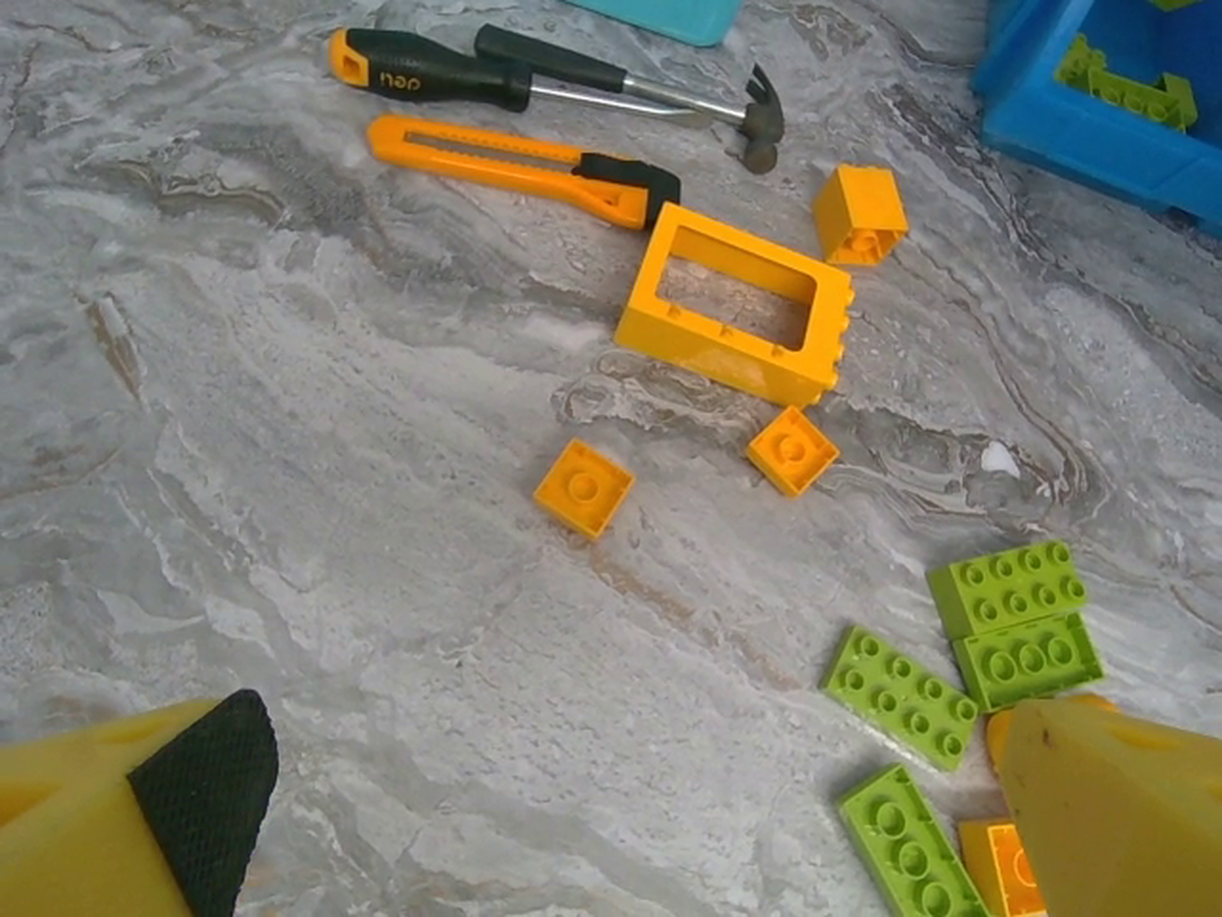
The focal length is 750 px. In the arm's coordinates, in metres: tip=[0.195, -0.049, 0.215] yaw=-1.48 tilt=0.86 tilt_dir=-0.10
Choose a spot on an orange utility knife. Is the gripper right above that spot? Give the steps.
Orange utility knife: at (625, 191)
Spot straight below the gripper: (512, 761)
Error right in the picture ~ 0.039 m
Error up in the picture ~ 0.262 m
Picture right, in the arm's axes = (cos(yaw), sin(yaw)) = (cos(-1.48), sin(-1.48)) = (0.091, -0.996)
Picture up, in the arm's axes = (-sin(yaw), cos(yaw)) = (0.996, 0.091)
Move = error right * picture right + error up * picture up = 0.039 * (0.091, -0.996) + 0.262 * (0.996, 0.091) = (0.265, -0.015) m
New position = tip + move = (0.195, -0.049) + (0.265, -0.015) = (0.460, -0.064) m
Distance to move = sqrt(0.265**2 + (-0.015)**2) = 0.265 m
Lined up (within 0.02 m)? 0.265 >= 0.02, so no
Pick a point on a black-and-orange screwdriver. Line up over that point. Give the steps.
Black-and-orange screwdriver: at (396, 65)
Spot straight below the gripper: (512, 761)
Error right in the picture ~ -0.076 m
Error up in the picture ~ 0.308 m
Picture right, in the arm's axes = (cos(yaw), sin(yaw)) = (cos(-1.48), sin(-1.48)) = (0.091, -0.996)
Picture up, in the arm's axes = (-sin(yaw), cos(yaw)) = (0.996, 0.091)
Move = error right * picture right + error up * picture up = -0.076 * (0.091, -0.996) + 0.308 * (0.996, 0.091) = (0.300, 0.104) m
New position = tip + move = (0.195, -0.049) + (0.300, 0.104) = (0.495, 0.055) m
Distance to move = sqrt(0.300**2 + 0.104**2) = 0.318 m
Lined up before the move (within 0.02 m)? 0.318 >= 0.02, so no
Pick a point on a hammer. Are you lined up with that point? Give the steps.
Hammer: at (757, 119)
Spot straight below the gripper: (512, 761)
Error right in the picture ~ 0.111 m
Error up in the picture ~ 0.323 m
Picture right, in the arm's axes = (cos(yaw), sin(yaw)) = (cos(-1.48), sin(-1.48)) = (0.091, -0.996)
Picture up, in the arm's axes = (-sin(yaw), cos(yaw)) = (0.996, 0.091)
Move = error right * picture right + error up * picture up = 0.111 * (0.091, -0.996) + 0.323 * (0.996, 0.091) = (0.332, -0.081) m
New position = tip + move = (0.195, -0.049) + (0.332, -0.081) = (0.527, -0.130) m
Distance to move = sqrt(0.332**2 + (-0.081)**2) = 0.342 m
Lined up (within 0.02 m)? 0.342 >= 0.02, so no
